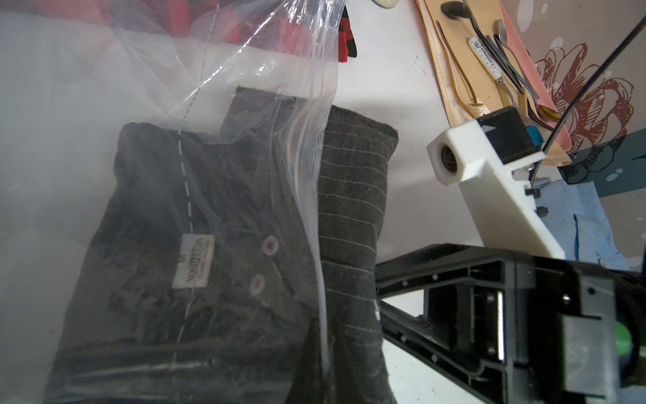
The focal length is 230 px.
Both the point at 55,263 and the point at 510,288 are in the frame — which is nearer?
the point at 510,288

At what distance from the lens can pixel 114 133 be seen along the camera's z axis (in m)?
0.159

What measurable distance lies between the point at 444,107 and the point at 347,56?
163 mm

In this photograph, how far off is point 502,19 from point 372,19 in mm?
345

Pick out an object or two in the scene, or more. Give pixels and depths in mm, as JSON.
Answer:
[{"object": "folded shirt", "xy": [353, 181], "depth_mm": 157}]

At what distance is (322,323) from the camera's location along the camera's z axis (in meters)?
0.088

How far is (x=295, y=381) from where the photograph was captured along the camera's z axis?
0.210ft

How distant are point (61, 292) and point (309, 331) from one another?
0.157 m

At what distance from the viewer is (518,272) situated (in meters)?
0.107

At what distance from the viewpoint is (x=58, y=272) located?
0.438 feet

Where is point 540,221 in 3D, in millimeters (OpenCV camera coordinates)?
(117, 12, 120)

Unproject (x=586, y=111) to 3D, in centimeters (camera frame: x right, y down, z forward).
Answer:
(48.3, -14.8, 41.1)

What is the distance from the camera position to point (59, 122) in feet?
0.490

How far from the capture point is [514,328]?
10.1cm

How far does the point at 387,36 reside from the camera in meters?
0.323

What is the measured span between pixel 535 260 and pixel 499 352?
0.046m

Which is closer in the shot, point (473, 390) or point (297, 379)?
point (297, 379)
